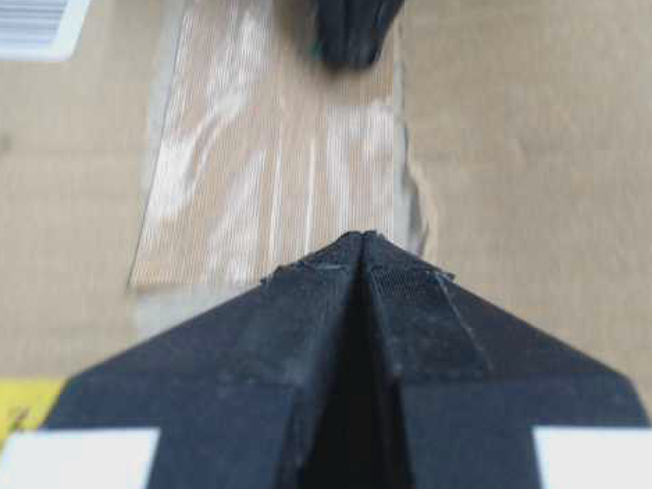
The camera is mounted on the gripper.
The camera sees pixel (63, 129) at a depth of 18 cm.
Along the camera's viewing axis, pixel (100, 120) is 18 cm out.
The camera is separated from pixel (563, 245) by 16 cm.
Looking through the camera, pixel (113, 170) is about 17 cm away.
